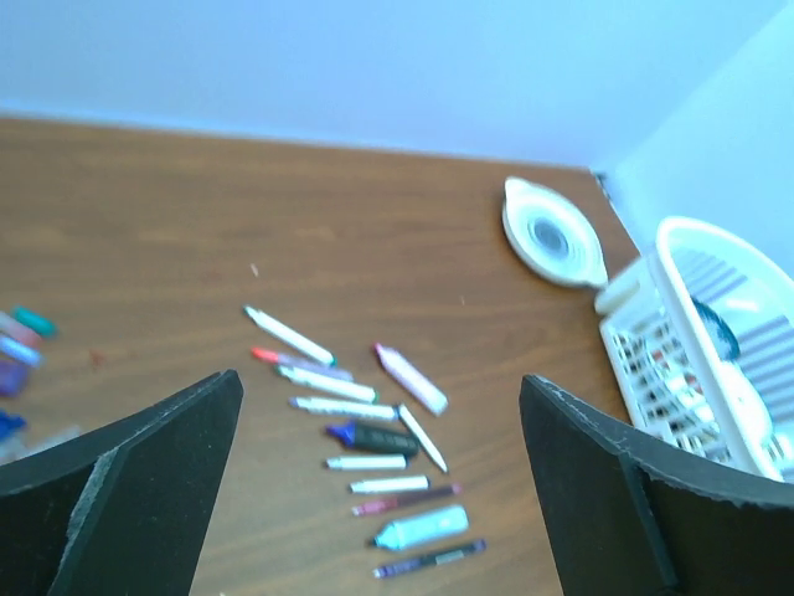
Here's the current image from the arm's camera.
The lateral correction needed for the purple pen near (459, 551) is to the right.
The Euclidean distance from the gripper fingertips to the teal marker near (406, 533) is 13.7 inches.
Along where the gripper points, the separation between its tips and the purple pen near (459, 551) is 1.9 inches.
